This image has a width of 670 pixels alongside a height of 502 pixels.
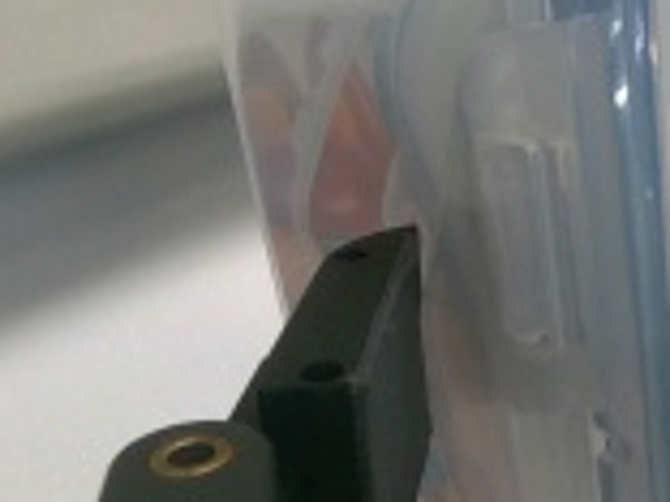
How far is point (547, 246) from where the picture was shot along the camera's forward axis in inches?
4.06

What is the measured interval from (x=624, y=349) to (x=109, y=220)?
17.5cm

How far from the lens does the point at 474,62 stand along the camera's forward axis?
4.18 inches

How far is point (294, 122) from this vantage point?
0.493ft

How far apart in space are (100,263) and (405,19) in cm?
14.3

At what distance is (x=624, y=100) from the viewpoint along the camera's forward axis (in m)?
0.093

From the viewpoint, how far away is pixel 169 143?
10.77 inches

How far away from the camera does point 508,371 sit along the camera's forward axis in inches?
4.57

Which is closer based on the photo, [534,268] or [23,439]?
[534,268]

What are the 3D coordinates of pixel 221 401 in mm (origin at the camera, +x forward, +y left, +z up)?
(227, 25, -35)

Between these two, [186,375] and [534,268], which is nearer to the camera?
[534,268]

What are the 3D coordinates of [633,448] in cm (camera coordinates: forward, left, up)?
(10.3, -3.4, -2.3)

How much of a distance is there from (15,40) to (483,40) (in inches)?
7.22

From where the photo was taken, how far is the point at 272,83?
15.3 centimetres

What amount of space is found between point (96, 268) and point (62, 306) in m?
0.014

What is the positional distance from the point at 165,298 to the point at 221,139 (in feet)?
0.193

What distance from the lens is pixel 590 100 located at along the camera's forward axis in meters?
0.095

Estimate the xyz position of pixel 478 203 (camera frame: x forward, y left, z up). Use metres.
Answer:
(0.111, -0.017, 0.006)

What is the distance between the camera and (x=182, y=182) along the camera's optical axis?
0.266 metres

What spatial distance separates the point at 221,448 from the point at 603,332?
46mm
